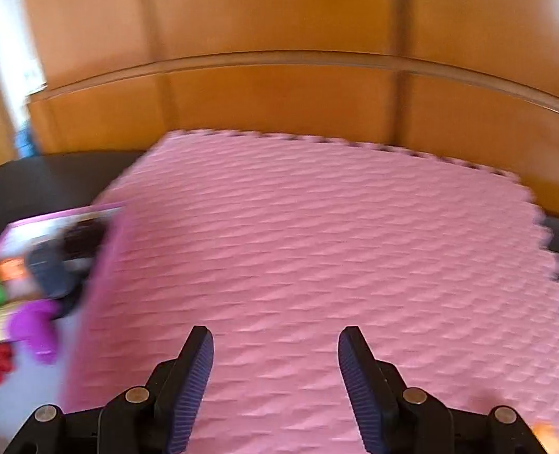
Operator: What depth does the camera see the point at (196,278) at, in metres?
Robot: It's about 0.279 m away.
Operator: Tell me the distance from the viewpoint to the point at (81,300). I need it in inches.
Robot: The point at (81,300) sits about 9.9 in away.
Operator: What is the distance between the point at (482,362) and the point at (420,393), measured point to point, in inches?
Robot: Best guess: 7.2 in.
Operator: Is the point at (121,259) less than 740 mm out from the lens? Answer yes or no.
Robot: yes
